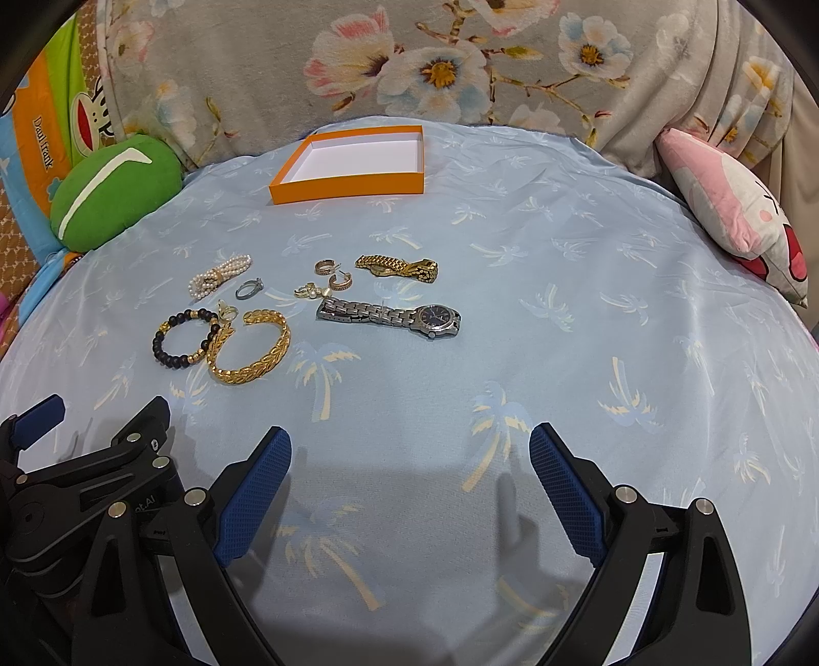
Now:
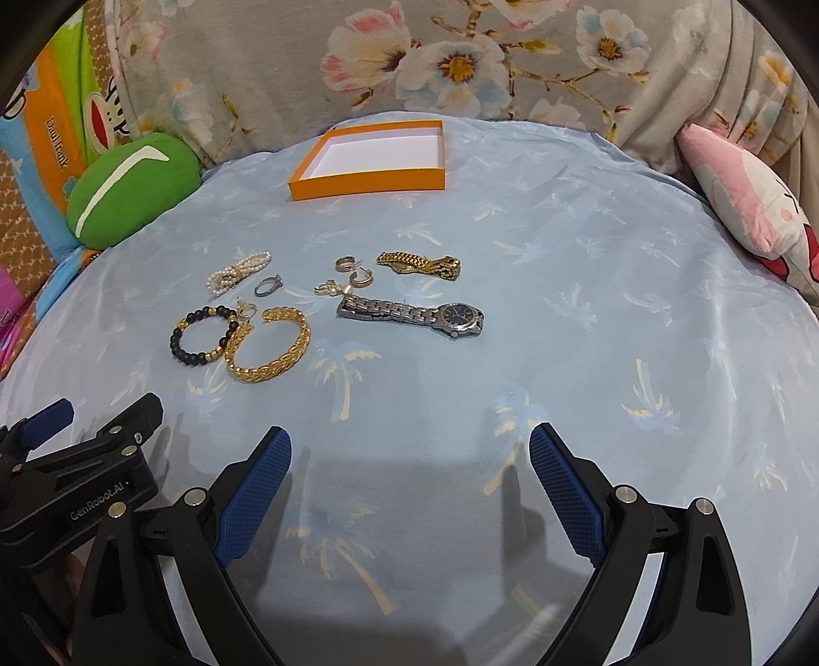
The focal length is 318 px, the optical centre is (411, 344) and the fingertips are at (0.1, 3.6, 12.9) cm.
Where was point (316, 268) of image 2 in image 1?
[296, 271]
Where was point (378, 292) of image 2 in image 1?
[356, 294]
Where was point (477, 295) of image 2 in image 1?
[455, 297]
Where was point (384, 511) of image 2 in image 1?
[368, 509]
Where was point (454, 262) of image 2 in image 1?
[432, 265]
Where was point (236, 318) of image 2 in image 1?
[218, 321]
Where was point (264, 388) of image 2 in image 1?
[246, 390]
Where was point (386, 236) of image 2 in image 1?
[365, 240]
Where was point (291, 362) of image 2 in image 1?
[271, 364]
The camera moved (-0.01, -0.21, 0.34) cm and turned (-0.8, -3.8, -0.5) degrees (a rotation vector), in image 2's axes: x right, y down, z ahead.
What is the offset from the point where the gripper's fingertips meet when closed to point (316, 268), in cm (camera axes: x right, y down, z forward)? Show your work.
Same point in image 1: (296, 271)
Lens distortion: small
Without the rotation = (296, 271) rotated by (0.8, 3.8, 0.5) degrees = (320, 267)
Disparity in x = 320 - 316 = 4 px, too small to triangulate
Depth by eye ≈ 24.9 cm
Right of the camera ≈ -7.8 cm
Down from the camera ≈ -6.3 cm
Offset = (right, down, depth) - fingertips = (-7.8, -6.3, 24.9) - (0.1, 3.6, 12.9) = (-7.9, -9.9, 12.0) cm
Between the fingers? no
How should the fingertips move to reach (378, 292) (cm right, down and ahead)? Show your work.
Same point in image 1: (356, 294)
Lens distortion: small
Without the rotation = (356, 294) rotated by (0.8, 3.8, 0.5) degrees = (378, 290)
Disparity in y = 290 - 292 = -2 px, too small to triangulate
Depth by eye ≈ 22.0 cm
Right of the camera = (x - centre x) × depth / focal length = (378 - 411) × 22.0 / 318 = -2.3 cm
Down from the camera = (y - centre y) × depth / focal length = (292 - 344) × 22.0 / 318 = -3.6 cm
Offset = (right, down, depth) - fingertips = (-2.3, -3.6, 22.0) - (0.1, 3.6, 12.9) = (-2.4, -7.2, 9.1) cm
Between the fingers? no
